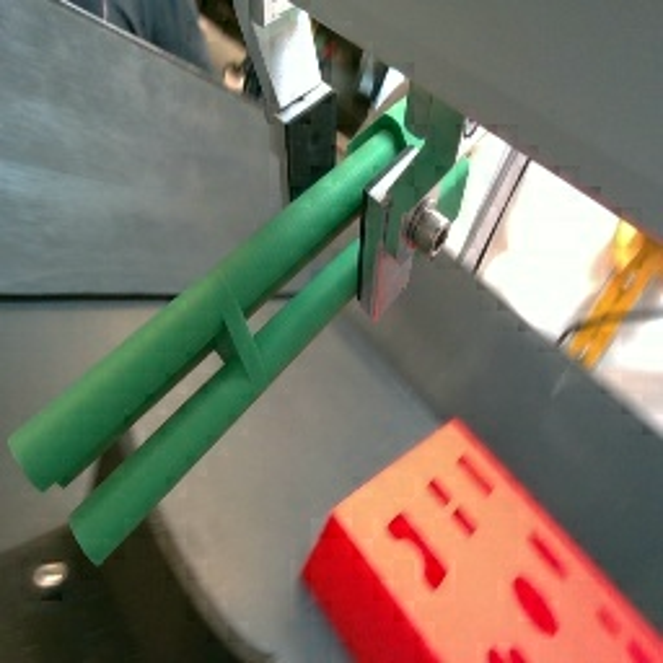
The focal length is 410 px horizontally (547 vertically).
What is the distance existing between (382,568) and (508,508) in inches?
7.23

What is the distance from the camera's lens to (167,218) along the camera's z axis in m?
0.422

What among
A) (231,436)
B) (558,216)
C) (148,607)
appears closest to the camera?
(148,607)

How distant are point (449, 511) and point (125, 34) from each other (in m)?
0.465

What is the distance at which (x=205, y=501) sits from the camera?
0.277m

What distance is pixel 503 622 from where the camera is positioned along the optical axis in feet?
0.859

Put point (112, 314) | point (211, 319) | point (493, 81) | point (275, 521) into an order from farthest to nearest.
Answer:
point (112, 314) → point (275, 521) → point (211, 319) → point (493, 81)

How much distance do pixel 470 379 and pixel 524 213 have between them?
7.89 inches

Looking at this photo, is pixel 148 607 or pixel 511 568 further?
pixel 511 568

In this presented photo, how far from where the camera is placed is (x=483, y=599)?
268 mm

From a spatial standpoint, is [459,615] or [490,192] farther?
[490,192]

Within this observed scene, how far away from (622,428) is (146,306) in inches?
20.28

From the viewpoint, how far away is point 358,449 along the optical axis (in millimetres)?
408

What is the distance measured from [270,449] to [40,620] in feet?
0.605

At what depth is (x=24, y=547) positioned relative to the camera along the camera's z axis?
0.197 metres

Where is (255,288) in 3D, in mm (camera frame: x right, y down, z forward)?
(-18, -9, 107)

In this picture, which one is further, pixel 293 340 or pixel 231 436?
pixel 231 436

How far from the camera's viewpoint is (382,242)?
0.364 ft

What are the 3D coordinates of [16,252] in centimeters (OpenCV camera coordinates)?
(-23.9, -4.6, 31.1)

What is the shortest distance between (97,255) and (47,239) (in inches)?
1.53

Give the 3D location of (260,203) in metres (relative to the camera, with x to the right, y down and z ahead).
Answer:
(-0.085, -0.129, 0.540)

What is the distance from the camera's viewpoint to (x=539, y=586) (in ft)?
1.019

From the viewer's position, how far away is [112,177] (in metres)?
0.381
